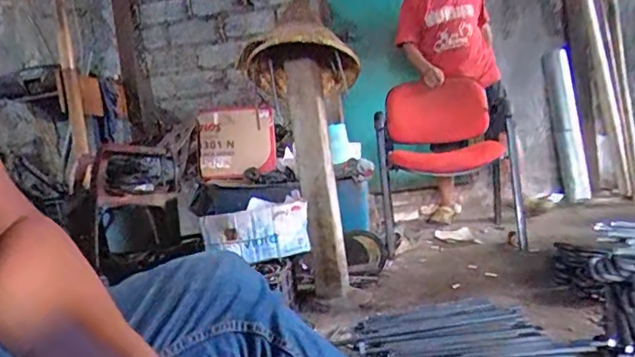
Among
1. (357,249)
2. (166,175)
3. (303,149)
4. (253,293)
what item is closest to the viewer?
(253,293)

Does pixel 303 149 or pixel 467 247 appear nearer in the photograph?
pixel 303 149

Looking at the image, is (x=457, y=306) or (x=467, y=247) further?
(x=467, y=247)

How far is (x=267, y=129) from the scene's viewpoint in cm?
236.6

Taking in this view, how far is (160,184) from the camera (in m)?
2.278

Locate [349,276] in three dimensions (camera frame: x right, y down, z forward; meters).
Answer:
(0.124, 0.377, 2.047)

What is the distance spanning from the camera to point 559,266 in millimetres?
1864

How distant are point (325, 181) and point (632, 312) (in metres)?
0.986

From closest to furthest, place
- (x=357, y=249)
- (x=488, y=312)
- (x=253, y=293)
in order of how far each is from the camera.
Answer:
(x=253, y=293), (x=488, y=312), (x=357, y=249)

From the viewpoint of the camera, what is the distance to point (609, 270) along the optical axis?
1.217m

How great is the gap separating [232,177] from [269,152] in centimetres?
19.5

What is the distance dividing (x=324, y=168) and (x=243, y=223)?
0.335 meters

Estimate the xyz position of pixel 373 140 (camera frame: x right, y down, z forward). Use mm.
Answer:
(289, -195, 2738)

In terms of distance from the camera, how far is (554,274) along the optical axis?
1.882 m

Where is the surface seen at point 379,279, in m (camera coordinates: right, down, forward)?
(0.245, 0.395, 2.089)

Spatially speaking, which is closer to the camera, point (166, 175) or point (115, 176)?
point (115, 176)

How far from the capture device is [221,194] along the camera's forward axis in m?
2.240

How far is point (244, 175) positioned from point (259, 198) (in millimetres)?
205

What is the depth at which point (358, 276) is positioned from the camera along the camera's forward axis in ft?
6.722

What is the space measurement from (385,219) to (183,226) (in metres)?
1.092

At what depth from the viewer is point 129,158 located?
214.2 centimetres

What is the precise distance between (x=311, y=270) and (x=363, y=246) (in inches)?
11.84

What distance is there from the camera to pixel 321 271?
1.850m
